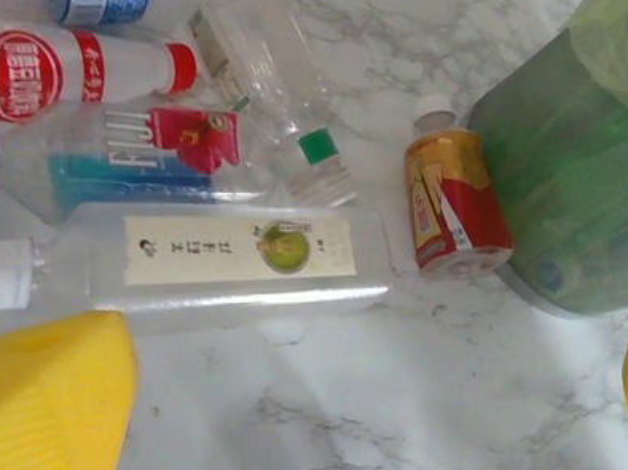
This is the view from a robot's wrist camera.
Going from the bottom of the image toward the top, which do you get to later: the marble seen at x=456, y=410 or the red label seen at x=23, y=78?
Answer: The red label.
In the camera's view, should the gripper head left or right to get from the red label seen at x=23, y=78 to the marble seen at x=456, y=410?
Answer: Right.
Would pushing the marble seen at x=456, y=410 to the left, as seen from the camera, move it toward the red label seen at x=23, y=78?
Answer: Yes.
